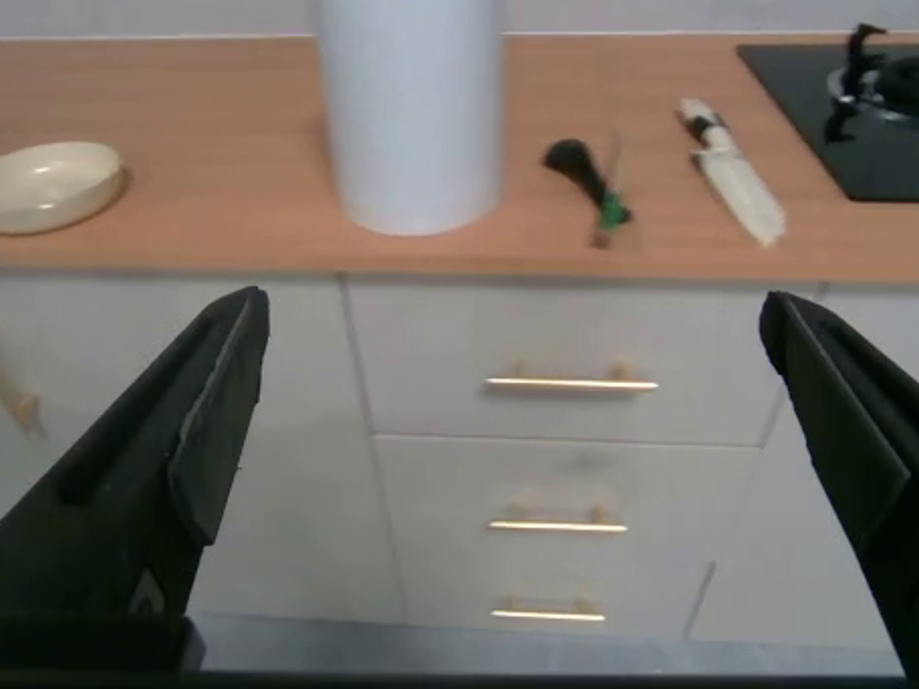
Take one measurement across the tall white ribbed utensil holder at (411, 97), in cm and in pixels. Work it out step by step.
Actual span: about 13.0 cm
Opposite edges: (326, 102), (503, 92)
Span in pixels = sqrt((503 - 326)^2 + (102 - 92)^2) = 177 px
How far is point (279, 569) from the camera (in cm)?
86.5
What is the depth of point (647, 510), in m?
0.720
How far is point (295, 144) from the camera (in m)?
0.653
